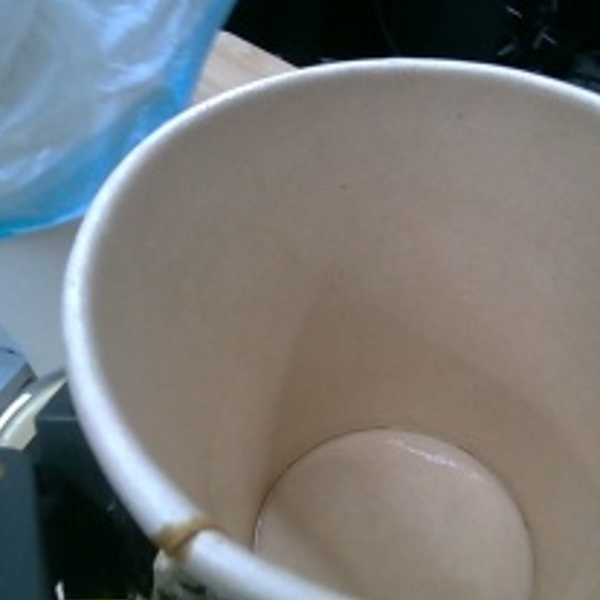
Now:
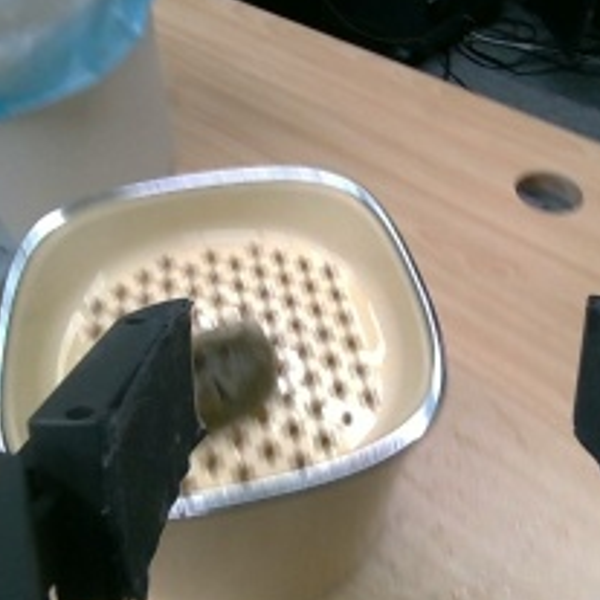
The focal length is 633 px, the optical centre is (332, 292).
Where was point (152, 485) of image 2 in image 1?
on the gripper
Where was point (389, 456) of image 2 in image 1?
out of view
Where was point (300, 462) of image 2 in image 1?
out of view
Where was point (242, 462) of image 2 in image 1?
out of view
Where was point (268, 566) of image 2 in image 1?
out of view
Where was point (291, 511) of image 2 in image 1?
out of view
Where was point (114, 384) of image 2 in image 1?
on the gripper
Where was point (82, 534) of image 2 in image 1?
on the gripper
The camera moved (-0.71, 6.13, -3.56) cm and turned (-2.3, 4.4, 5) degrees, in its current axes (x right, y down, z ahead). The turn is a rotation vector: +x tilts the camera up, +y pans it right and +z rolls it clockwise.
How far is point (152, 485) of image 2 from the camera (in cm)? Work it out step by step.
In image 1: it moves with the camera, so can't triangulate
Depth: about 7.8 cm
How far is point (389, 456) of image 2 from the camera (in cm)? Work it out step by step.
In image 1: out of view, so can't triangulate
Depth: about 17.4 cm
